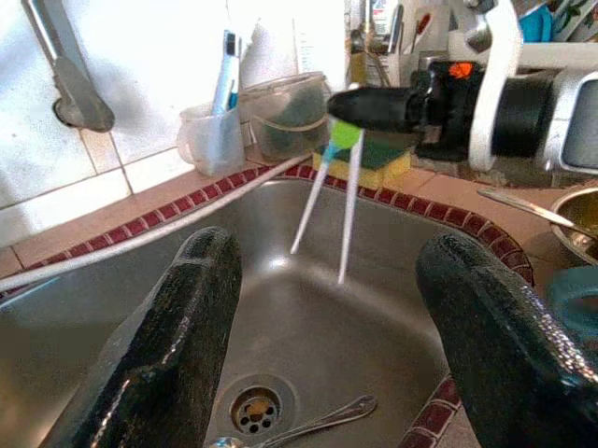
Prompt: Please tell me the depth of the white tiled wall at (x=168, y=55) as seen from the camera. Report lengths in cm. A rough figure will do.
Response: 45 centimeters

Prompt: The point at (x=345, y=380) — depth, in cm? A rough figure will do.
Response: 41 centimeters

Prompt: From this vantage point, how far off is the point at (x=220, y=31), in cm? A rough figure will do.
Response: 49 centimeters

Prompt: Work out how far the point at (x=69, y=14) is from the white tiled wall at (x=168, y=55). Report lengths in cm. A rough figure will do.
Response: 11 centimeters

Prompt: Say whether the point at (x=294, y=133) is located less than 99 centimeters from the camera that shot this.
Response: yep

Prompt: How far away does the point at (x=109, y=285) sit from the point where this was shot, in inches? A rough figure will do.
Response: 15 inches

